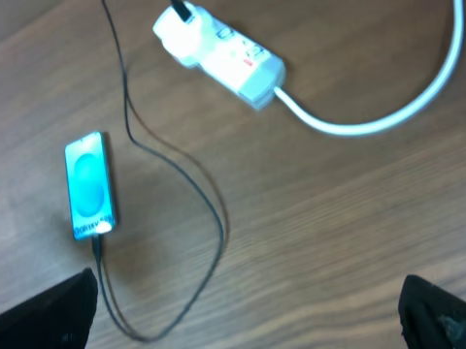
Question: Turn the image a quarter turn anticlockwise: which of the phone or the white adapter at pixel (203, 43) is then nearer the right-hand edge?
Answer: the phone

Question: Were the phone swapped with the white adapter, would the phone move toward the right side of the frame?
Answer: yes

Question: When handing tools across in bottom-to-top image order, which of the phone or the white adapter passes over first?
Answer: the phone

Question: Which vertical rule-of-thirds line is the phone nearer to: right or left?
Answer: left

